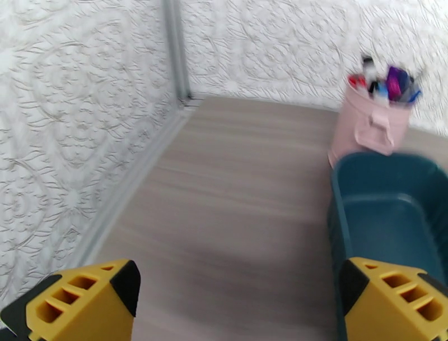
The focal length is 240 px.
Compared with the fingertips, the teal bin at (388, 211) sits off to the side by 18.9 cm right.
Looking down the gripper's axis, the fingertips are behind the teal bin by 12.2 cm.
